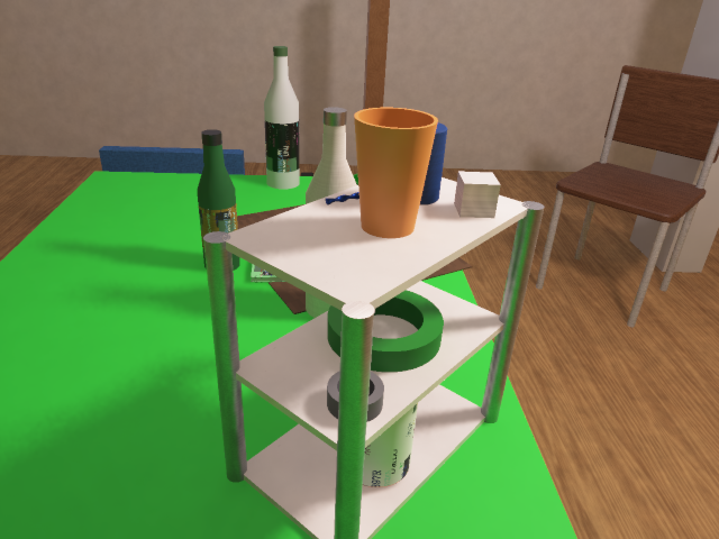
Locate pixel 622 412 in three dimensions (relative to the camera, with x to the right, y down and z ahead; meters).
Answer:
(0.804, 0.437, 1.740)

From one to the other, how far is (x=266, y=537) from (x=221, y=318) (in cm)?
21.6

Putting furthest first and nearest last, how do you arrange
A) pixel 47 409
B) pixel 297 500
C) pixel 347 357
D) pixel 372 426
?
pixel 47 409 → pixel 297 500 → pixel 372 426 → pixel 347 357

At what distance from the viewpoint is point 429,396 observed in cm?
70.2

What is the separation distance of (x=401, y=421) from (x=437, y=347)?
0.08m

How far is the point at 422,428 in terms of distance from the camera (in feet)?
2.15

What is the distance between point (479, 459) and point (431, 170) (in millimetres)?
325

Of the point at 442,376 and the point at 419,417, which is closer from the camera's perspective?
the point at 442,376

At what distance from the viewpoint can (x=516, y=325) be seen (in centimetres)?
61.0

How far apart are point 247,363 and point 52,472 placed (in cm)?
25.0

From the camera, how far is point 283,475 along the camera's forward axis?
587mm

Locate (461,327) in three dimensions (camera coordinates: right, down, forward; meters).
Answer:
(0.107, 0.061, 0.601)

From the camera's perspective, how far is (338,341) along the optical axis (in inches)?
21.30

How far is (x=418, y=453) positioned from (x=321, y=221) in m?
0.29

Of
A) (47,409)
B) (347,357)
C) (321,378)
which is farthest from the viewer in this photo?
(47,409)

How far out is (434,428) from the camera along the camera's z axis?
2.150 ft

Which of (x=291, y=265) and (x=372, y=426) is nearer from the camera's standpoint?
(x=291, y=265)

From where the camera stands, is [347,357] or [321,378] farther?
[321,378]

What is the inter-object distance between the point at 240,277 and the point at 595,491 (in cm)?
111.7

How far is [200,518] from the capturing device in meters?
0.55

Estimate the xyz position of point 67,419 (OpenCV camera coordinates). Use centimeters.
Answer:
(-33.4, 17.2, 65.2)

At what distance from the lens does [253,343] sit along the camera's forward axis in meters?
0.79

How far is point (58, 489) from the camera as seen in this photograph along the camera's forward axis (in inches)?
22.43
